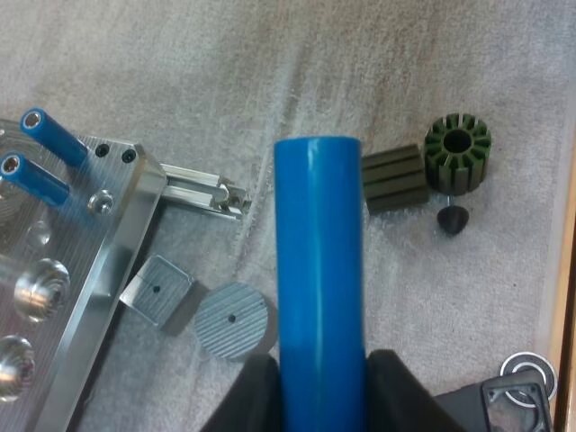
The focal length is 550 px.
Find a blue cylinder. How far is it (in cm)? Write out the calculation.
Position in the image: (319, 270)
Opposite edges: (277, 285), (362, 283)
Apparent size = √((362 - 277)² + (285 - 283)²) = 85 px
Physical size ≈ 1.5 cm
Distance = focal length · physical size / apparent size = 550 · 1.5 / 85 = 9.7 cm
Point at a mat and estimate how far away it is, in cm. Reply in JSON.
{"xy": [450, 54], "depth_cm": 40.9}
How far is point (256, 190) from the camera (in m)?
0.41
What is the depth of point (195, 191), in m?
0.39
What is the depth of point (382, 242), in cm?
37.2
